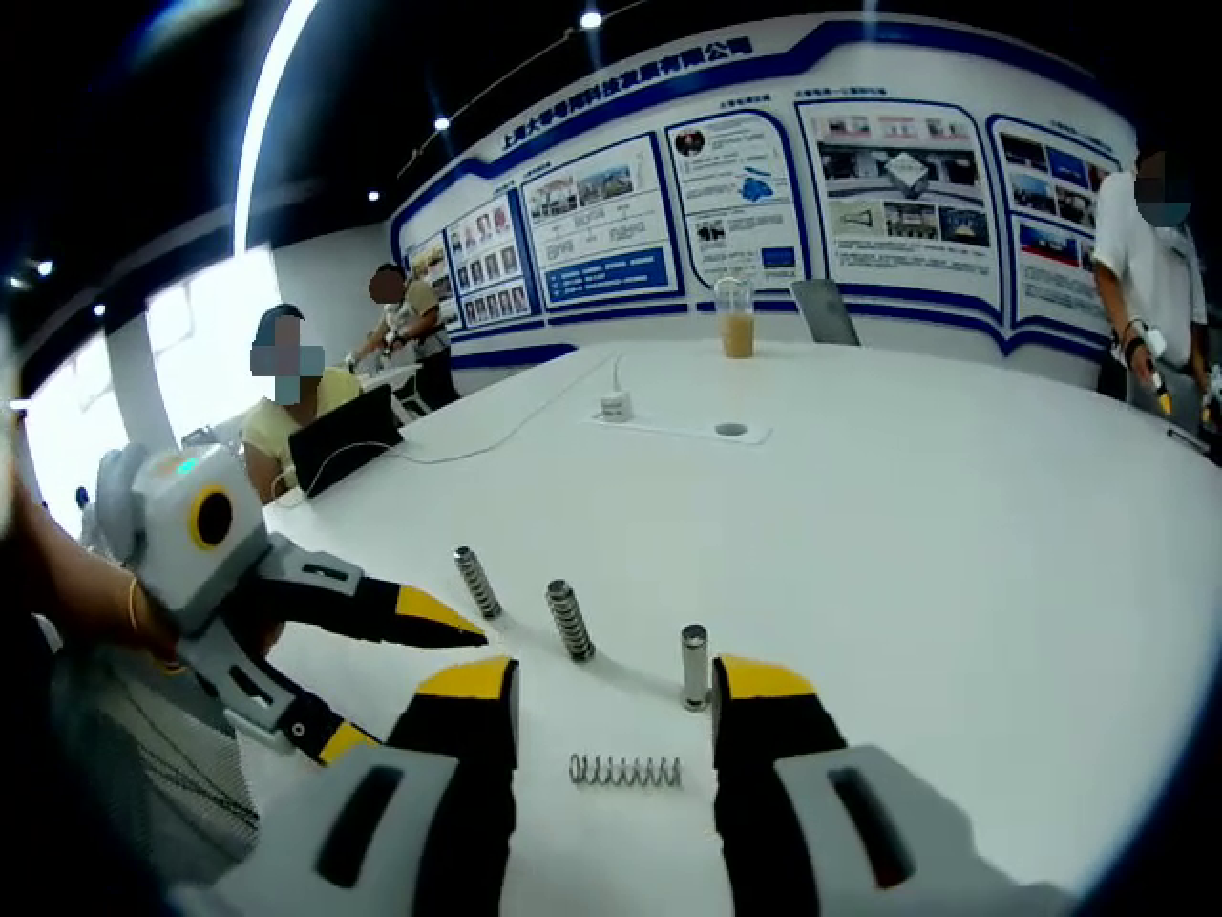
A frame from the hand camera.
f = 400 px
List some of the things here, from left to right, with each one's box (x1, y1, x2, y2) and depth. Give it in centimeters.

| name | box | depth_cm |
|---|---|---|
| black laptop | [288, 384, 403, 497] | 60.1 |
| silver metal cylinder | [454, 546, 502, 619] | 24.2 |
| silver metal cylinder | [546, 579, 596, 661] | 20.2 |
| metal spring | [569, 753, 682, 787] | 15.2 |
| white power adapter | [601, 390, 634, 422] | 54.9 |
| silver metal cylinder | [682, 625, 710, 711] | 15.8 |

